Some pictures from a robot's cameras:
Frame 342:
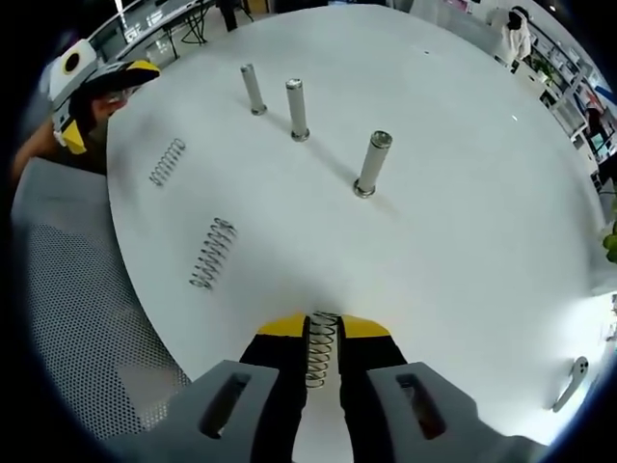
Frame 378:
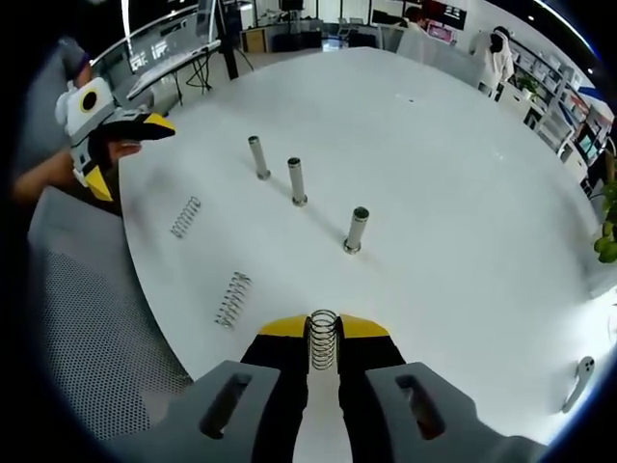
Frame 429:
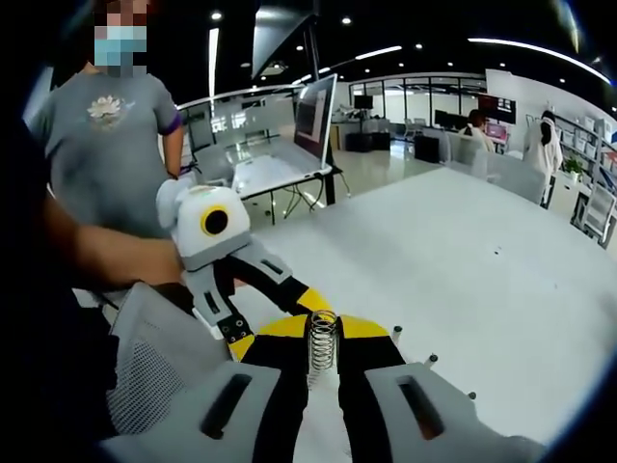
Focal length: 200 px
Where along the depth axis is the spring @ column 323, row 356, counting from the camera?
roughly 10.9 centimeters
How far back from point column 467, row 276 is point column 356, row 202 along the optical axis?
roughly 34.0 centimeters
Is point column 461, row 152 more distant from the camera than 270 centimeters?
no
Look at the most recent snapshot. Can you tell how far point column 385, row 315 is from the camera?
roughly 30.0 centimeters
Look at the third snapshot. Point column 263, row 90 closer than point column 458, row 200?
no
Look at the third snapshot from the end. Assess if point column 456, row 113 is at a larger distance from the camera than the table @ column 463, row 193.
yes
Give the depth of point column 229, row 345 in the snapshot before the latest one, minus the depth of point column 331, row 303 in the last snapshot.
-19.0 centimeters
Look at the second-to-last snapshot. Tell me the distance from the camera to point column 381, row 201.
roughly 21.8 centimeters
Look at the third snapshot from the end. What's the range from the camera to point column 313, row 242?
roughly 13.6 centimeters
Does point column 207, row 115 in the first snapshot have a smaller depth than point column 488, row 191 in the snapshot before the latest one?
yes
